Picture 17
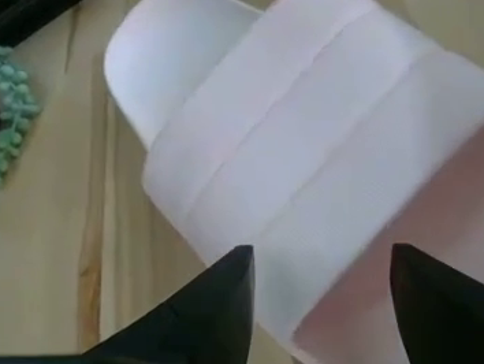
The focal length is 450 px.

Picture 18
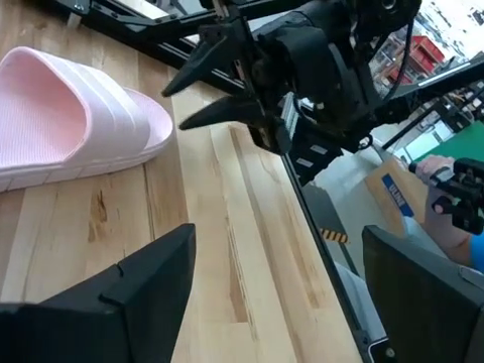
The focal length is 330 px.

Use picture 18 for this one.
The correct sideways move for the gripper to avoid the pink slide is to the right.
